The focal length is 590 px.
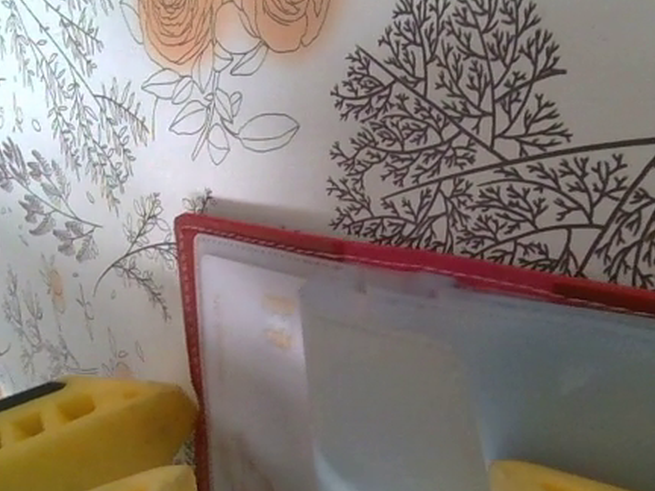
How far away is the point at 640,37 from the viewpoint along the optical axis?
0.257ft

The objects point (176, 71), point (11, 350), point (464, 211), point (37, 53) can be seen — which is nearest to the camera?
point (464, 211)

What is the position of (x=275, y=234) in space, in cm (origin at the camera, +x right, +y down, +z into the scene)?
(-1.2, -0.3, 13.6)

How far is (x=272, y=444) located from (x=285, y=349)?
0.03 m

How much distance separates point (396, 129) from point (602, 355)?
0.05 metres

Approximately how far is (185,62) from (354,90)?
0.189 feet

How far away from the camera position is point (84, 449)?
0.508 ft

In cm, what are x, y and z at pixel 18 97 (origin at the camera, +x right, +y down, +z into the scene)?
(-12.1, -5.8, 23.4)

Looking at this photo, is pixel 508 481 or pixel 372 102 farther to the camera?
pixel 372 102

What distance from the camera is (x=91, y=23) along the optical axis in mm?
183

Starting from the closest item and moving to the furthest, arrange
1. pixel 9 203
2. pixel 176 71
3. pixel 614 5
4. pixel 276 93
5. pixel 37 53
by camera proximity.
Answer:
pixel 614 5, pixel 276 93, pixel 176 71, pixel 37 53, pixel 9 203

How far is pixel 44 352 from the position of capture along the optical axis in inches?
10.30

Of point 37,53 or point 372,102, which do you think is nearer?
point 372,102

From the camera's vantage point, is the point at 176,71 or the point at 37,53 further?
the point at 37,53

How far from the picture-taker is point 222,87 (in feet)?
0.47

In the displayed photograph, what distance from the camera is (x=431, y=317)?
10.5cm

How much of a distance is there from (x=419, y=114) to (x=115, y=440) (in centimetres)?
11.9

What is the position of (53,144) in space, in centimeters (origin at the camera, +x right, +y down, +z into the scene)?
(-9.9, -3.7, 21.7)

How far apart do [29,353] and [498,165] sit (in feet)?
0.83

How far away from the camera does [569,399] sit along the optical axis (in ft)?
0.29

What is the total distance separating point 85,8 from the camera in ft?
0.60

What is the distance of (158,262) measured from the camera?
17.7 cm

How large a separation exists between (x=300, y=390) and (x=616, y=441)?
7.0 cm
